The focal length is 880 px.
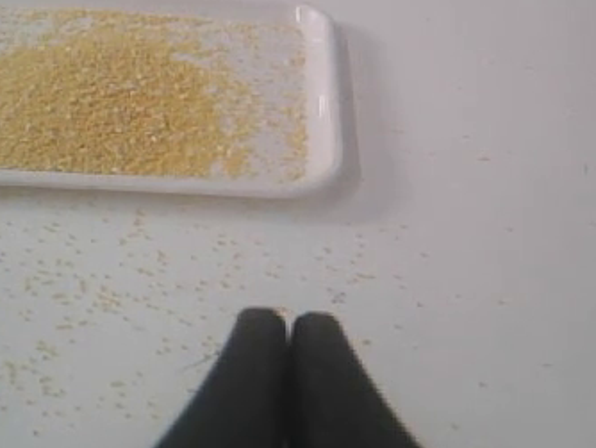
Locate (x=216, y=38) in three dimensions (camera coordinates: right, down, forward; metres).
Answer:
(-0.047, -0.108, 0.504)

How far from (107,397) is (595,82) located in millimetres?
330

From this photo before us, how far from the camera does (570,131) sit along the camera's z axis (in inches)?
18.06

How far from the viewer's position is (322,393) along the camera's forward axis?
3.72 inches

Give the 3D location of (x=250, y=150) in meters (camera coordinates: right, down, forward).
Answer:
(-0.023, -0.035, 0.423)

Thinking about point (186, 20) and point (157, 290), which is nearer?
point (157, 290)

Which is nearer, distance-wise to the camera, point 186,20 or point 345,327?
point 345,327

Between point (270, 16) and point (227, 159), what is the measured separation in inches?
5.83

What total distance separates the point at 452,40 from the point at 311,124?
133 mm

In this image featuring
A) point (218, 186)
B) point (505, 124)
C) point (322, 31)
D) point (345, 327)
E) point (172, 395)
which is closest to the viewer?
point (172, 395)

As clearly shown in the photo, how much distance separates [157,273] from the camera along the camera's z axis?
1.181 feet

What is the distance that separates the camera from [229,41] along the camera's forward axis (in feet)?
1.651

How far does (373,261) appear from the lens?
37.4 centimetres

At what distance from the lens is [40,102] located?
0.439 meters

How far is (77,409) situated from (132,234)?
0.089m

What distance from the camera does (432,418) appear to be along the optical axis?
0.317 m

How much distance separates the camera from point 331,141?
1.405 ft

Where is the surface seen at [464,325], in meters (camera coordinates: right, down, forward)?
(0.065, 0.039, 0.350)

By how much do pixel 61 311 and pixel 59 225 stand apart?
50 millimetres

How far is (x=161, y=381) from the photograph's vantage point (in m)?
0.320

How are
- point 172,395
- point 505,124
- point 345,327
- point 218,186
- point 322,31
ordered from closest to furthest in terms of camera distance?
point 172,395
point 345,327
point 218,186
point 505,124
point 322,31

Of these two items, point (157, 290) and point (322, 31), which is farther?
point (322, 31)

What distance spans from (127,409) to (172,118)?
0.565 ft
